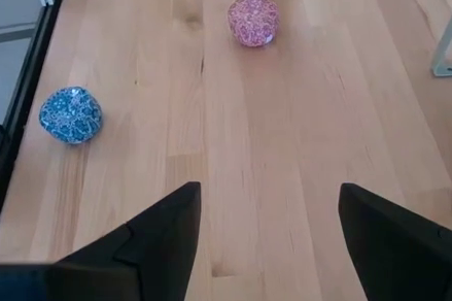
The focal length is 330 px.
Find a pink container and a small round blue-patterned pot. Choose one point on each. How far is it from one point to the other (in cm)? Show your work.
Pink container: at (254, 20), depth ≈ 40.2 cm
Small round blue-patterned pot: at (71, 111), depth ≈ 36.8 cm
Difference in the image plane ≈ 23.3 cm
Depth difference = 40.2 - 36.8 = 3.4 cm
Straight-line distance = sqrt(difference in the image plane^2 + depth difference^2) = sqrt(23.3^2 + 3.4^2) = 23.5 cm
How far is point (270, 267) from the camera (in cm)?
30.0
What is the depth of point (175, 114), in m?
0.397
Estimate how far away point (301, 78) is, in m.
0.397
